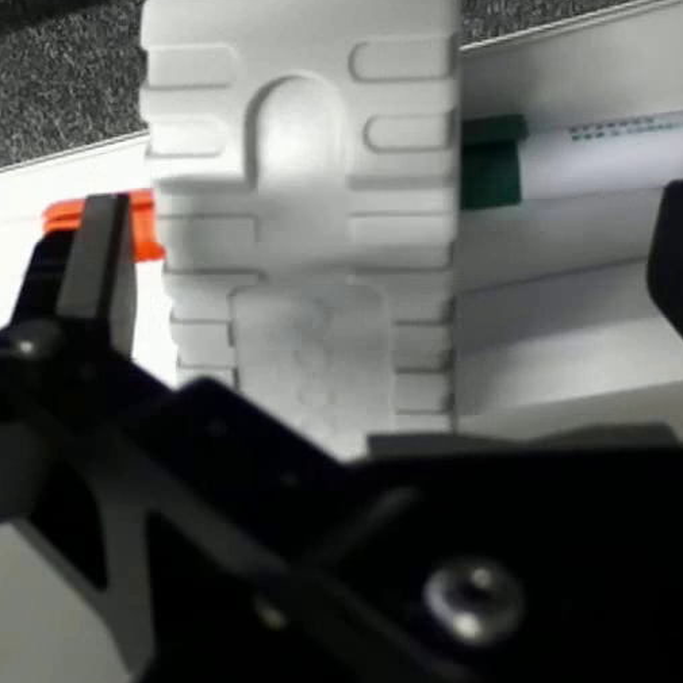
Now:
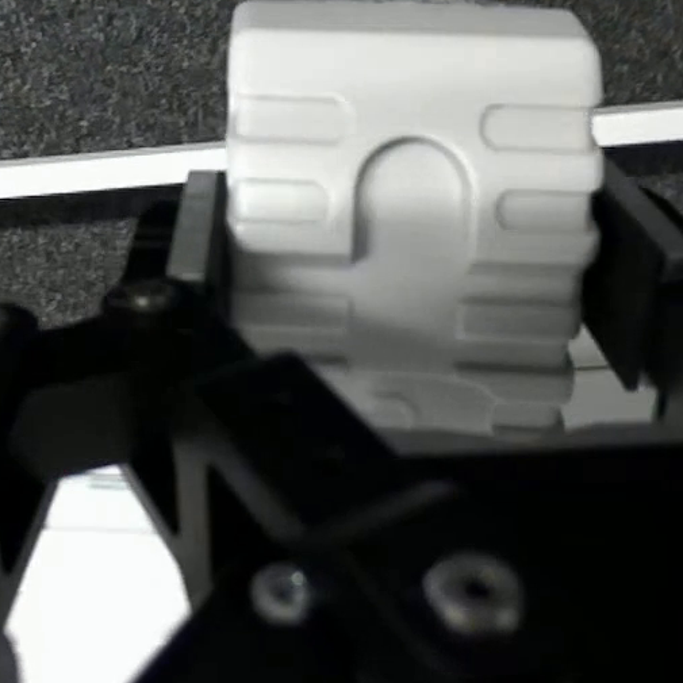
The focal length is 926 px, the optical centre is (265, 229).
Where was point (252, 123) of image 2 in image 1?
moved
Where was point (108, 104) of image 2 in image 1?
out of view
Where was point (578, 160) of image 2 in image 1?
moved
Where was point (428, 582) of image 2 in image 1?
on the gripper
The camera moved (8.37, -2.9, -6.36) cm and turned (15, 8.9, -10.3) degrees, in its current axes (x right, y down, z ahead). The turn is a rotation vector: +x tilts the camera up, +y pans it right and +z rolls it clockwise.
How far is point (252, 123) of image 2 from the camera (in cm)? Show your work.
Match in image 1: it moved, so can't triangulate
Depth by eye ≈ 15.4 cm
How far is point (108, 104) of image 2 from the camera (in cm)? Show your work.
Match in image 1: out of view, so can't triangulate
Depth by eye ≈ 92.9 cm
